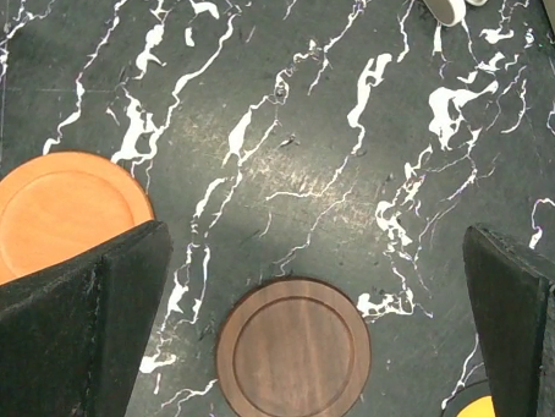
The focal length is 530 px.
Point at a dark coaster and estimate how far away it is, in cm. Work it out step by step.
Location: (292, 355)
Endpoints: (215, 356), (371, 356)
Span in pixels = 371 - 215 = 156 px
Physical span ≈ 8.9 cm
Distance from the camera = focal length * physical span / span in pixels = 530 * 8.9 / 156 = 30.2 cm
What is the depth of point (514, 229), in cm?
34.2
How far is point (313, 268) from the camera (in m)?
0.316
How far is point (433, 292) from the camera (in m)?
0.329
